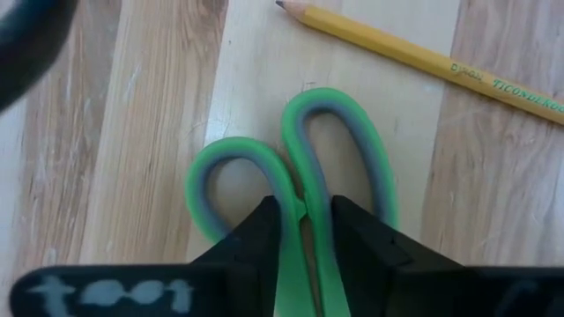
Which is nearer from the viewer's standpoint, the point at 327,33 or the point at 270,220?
the point at 270,220

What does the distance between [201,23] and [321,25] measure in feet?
0.148

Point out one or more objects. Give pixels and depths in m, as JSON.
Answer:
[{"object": "yellow pencil", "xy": [424, 58], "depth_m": 0.101}, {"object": "scissors", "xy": [313, 192], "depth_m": 0.102}]

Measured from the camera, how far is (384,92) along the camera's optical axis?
0.343 feet

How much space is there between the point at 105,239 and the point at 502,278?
127 millimetres

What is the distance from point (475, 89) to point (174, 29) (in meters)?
0.113

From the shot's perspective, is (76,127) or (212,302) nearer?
(212,302)

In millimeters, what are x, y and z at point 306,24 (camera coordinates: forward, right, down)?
(105, 8, -51)

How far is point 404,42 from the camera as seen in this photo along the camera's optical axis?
102 mm

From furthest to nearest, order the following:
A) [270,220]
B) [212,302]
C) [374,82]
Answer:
[374,82], [270,220], [212,302]

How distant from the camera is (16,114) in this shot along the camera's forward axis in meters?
0.114

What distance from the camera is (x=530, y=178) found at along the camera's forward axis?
0.103 m

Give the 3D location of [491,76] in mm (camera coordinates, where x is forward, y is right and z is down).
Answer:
(100, 73, -30)

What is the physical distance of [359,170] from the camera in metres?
0.106

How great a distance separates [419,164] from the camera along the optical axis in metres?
0.105

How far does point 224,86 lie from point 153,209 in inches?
2.17

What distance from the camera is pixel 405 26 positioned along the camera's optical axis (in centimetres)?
10.3

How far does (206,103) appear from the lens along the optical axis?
10.9 centimetres
